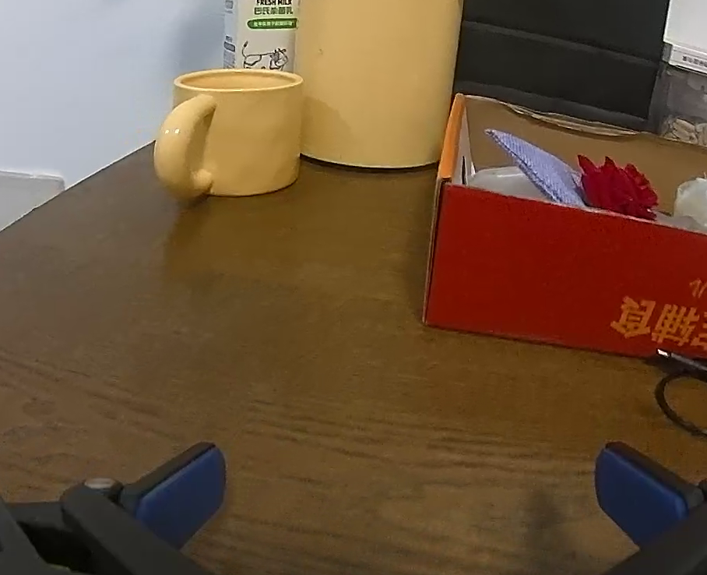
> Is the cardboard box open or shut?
Open
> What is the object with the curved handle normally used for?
Holding drinks
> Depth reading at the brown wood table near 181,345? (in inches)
9.8 inches
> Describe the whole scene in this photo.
A dark brown wooden table holds a yellow mug, a larger yellow container and a red cardboard box with several items inside. A milk package with a cow drawing stands at the back, near a pale wall. The two blue-padded fingers of a gripper reach in from the bottom corners.
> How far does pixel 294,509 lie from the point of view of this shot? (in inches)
6.9 inches
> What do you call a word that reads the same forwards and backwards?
A palindrome
